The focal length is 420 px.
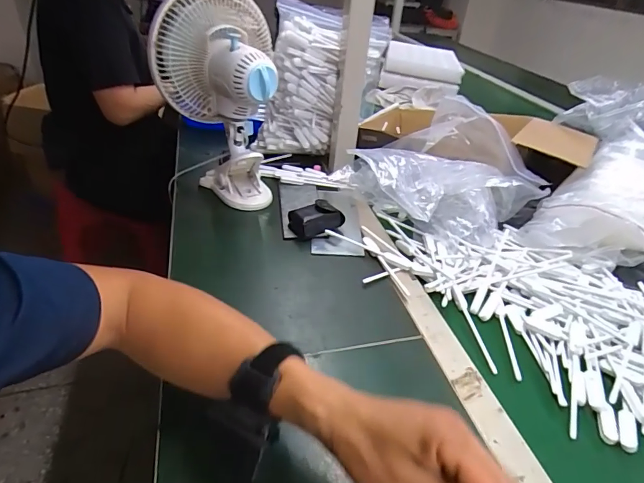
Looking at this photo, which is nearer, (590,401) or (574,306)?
(590,401)

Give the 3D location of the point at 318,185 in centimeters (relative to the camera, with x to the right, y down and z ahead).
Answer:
(-0.7, -10.5, 78.6)

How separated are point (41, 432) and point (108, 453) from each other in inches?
7.67

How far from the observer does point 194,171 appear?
2.522 feet

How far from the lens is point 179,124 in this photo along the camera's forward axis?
3.215ft

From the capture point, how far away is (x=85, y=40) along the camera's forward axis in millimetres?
980

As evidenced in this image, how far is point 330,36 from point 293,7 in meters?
0.082

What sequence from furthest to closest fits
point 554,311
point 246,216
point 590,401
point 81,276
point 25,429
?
1. point 25,429
2. point 246,216
3. point 554,311
4. point 590,401
5. point 81,276

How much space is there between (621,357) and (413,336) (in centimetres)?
23.9

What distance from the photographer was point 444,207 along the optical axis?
65.0 centimetres

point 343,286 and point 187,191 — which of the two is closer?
point 343,286

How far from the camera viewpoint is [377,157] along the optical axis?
617 millimetres

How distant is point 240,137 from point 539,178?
480 mm

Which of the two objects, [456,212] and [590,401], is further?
[456,212]

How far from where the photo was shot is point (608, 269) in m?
0.587

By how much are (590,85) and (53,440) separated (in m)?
1.463

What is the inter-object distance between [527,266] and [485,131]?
8.52 inches

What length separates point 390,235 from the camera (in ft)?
2.209

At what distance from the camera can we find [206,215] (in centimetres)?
70.6

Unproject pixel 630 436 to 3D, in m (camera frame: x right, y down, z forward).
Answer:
(0.307, 0.194, 0.412)

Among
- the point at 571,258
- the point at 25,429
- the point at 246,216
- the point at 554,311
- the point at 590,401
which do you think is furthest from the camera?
the point at 25,429

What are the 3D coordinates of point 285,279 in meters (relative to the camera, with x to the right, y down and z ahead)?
(-0.050, 0.052, 0.579)

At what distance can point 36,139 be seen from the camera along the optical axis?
4.118ft
